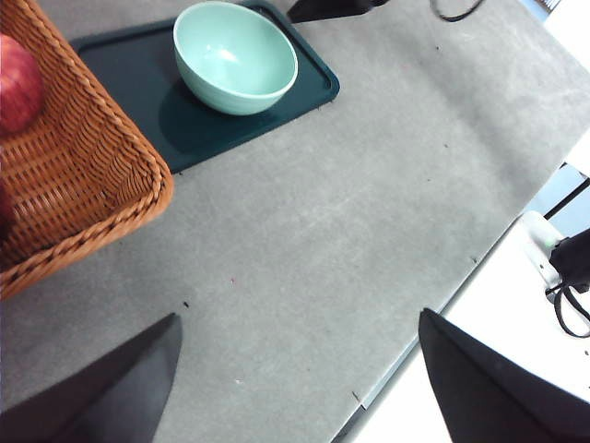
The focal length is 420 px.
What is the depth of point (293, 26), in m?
0.544
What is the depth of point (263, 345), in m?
0.340
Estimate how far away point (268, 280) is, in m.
0.368
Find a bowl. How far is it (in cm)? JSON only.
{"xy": [236, 60], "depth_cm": 45.8}
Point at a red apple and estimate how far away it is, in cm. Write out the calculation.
Location: (21, 82)
Opposite edges: (21, 46), (21, 129)
Size in the image = 129 - 46 = 83 px
Real size ≈ 5.8 cm
Depth = focal length × real size / size in the image = 420 × 5.8 / 83 = 29.3 cm
